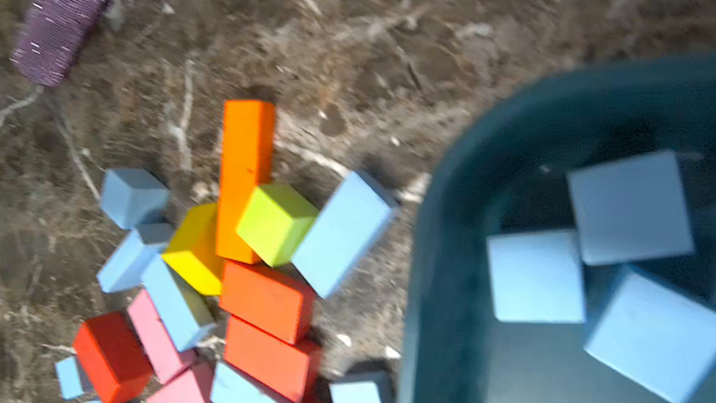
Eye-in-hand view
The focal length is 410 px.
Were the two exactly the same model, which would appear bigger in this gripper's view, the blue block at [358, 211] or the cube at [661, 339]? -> the cube
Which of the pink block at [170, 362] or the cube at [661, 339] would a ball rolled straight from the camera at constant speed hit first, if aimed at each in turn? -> the cube
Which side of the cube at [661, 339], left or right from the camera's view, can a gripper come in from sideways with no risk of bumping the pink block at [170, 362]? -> right
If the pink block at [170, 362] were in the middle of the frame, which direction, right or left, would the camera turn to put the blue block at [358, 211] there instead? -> right
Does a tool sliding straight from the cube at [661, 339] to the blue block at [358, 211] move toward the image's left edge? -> yes
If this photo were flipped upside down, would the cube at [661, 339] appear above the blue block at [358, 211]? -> yes
